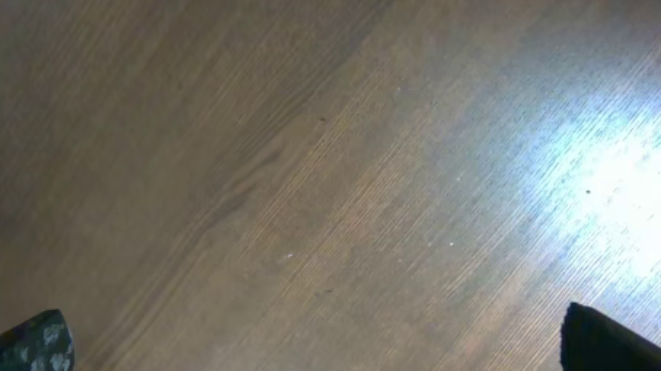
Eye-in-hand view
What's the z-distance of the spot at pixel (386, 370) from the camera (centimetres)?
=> I'd estimate 42.4cm.
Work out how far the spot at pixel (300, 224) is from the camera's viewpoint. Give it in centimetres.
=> Roughly 40.4cm from the viewpoint.
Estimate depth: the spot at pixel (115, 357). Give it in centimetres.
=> Its depth is about 41.9cm.
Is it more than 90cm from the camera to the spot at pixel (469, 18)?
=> no
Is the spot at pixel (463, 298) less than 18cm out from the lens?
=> no
